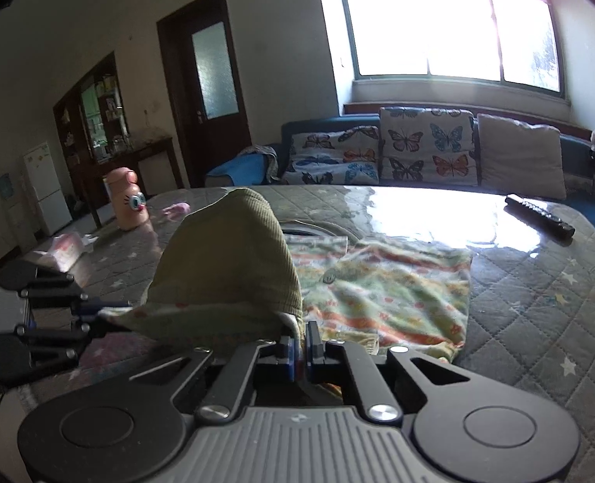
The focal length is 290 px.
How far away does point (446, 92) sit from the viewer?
2.030m

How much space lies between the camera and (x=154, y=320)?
19.1cm

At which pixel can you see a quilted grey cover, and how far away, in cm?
[531, 301], 24.8 cm

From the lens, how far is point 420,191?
58.0cm

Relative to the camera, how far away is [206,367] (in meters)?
0.079

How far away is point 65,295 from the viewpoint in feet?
0.630

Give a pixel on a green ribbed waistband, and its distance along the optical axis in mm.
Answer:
(229, 254), 147 mm

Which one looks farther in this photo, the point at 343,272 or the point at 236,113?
the point at 236,113

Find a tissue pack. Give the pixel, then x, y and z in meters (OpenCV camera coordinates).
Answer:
(66, 246), at (-0.545, 0.003, 0.520)

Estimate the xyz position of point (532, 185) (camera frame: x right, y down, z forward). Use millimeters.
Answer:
(1419, -365, 1286)

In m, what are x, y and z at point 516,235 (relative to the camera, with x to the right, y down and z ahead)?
(0.358, -0.016, 0.372)

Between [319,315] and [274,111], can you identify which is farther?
[274,111]

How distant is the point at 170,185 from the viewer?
297.2cm

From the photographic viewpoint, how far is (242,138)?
7.810 ft

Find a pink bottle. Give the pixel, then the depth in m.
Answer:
[126, 204], 0.621 m

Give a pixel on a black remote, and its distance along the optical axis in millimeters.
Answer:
(539, 217), 393 millimeters

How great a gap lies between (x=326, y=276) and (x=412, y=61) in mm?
2707

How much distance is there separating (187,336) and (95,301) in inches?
4.36

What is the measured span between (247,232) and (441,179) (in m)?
1.720

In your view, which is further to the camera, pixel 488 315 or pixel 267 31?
pixel 267 31

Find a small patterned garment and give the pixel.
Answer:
(384, 289)

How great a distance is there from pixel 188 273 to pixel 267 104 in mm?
2266

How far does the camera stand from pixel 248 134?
2.341 meters
